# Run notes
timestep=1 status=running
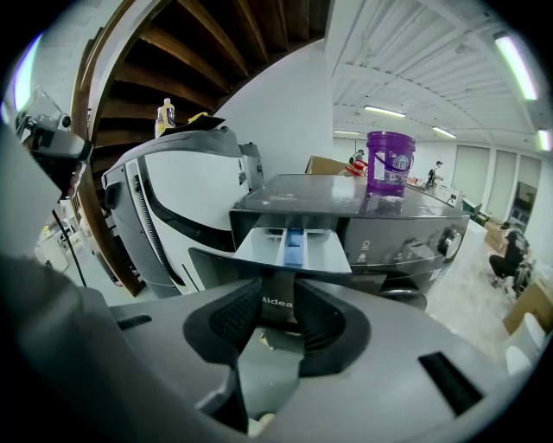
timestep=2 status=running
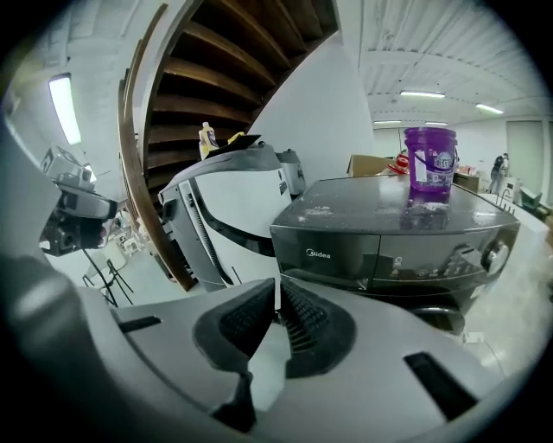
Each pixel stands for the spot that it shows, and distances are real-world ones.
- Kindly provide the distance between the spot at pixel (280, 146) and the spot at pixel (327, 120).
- 62.4 centimeters
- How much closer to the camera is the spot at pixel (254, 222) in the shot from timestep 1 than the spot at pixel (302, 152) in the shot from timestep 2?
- 121.0 centimeters
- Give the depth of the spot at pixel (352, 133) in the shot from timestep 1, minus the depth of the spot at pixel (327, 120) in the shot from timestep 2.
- 306.4 centimeters
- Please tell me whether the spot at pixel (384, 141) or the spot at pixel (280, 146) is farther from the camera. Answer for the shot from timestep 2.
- the spot at pixel (384, 141)
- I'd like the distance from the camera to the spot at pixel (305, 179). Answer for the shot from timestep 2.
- 153.3 centimeters
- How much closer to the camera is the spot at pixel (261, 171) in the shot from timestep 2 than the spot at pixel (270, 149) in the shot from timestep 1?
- 91.4 centimeters
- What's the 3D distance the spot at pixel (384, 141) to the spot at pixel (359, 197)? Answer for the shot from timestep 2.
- 630.5 centimeters
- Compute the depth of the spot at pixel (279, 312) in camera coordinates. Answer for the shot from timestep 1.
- 12.5 centimeters
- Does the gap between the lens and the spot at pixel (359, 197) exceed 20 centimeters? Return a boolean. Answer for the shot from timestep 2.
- true
